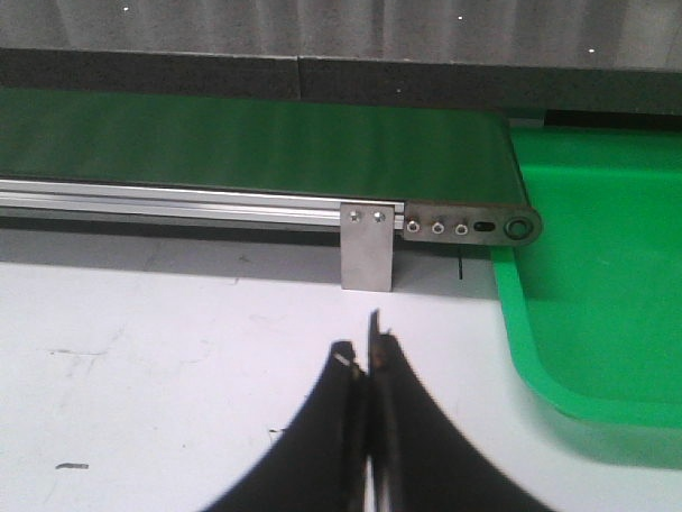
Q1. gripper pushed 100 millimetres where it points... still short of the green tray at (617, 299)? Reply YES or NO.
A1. YES

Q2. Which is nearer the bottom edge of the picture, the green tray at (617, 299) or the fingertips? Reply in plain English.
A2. The fingertips are nearer the bottom of the picture than the green tray at (617, 299).

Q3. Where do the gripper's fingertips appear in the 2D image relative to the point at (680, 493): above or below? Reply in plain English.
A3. In the 2D image, the gripper's fingertips are above the point at (680, 493).

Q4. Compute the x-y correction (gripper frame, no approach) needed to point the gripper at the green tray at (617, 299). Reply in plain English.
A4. You'd move 166 millimetres right and 99 millimetres down.

